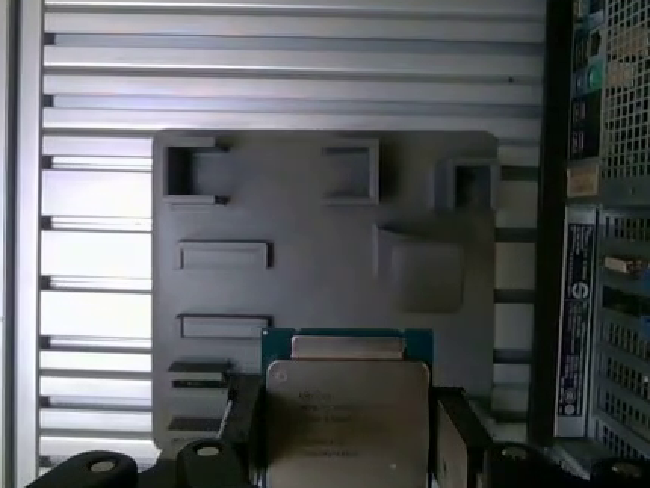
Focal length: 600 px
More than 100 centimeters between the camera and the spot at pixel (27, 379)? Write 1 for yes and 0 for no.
0
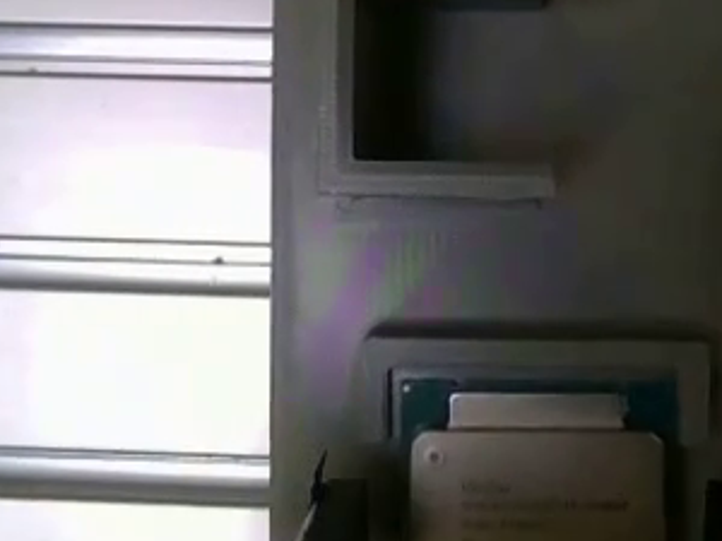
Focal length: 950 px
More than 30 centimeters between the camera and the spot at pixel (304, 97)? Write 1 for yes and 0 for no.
0
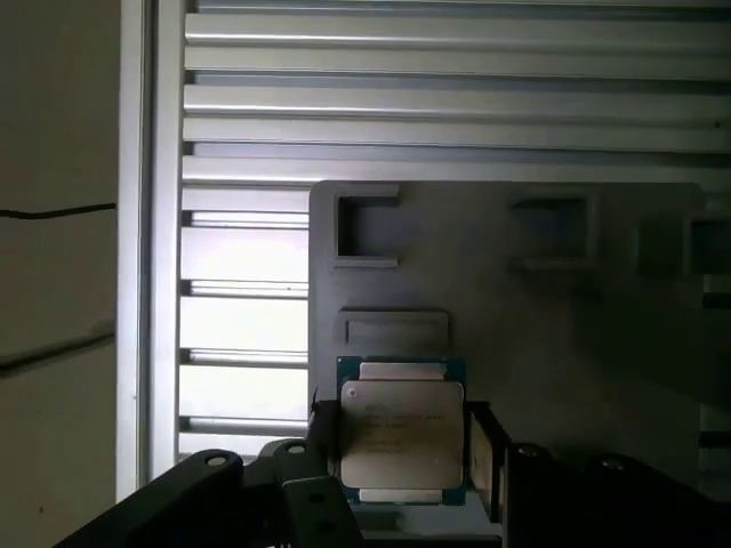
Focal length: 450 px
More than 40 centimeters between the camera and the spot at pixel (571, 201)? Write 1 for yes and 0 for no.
0
